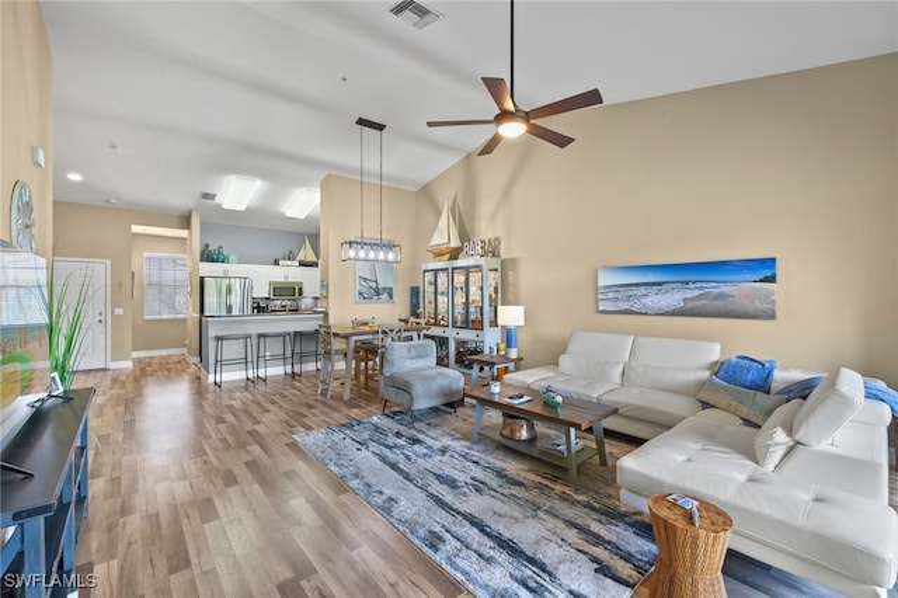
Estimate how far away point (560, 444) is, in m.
3.20
